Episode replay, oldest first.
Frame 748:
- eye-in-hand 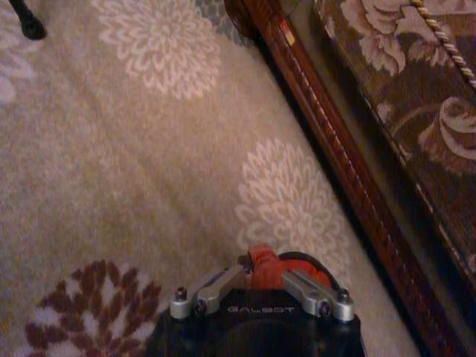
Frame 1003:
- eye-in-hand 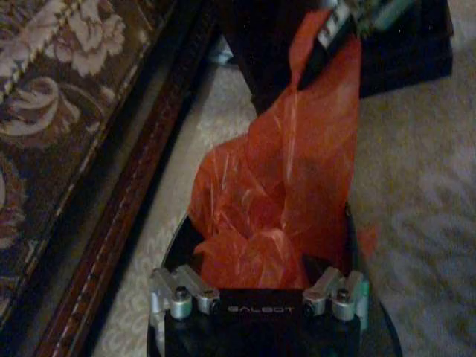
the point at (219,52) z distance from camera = 1100 millimeters
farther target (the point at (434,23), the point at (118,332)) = the point at (118,332)
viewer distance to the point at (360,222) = 451 millimeters
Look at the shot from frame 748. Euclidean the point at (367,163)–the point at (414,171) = 153 millimeters
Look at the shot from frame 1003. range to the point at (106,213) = 673 millimeters
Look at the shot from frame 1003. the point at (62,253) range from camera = 581 millimeters
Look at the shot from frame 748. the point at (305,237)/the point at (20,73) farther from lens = the point at (305,237)
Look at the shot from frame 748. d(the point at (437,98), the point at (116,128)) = 650 millimeters
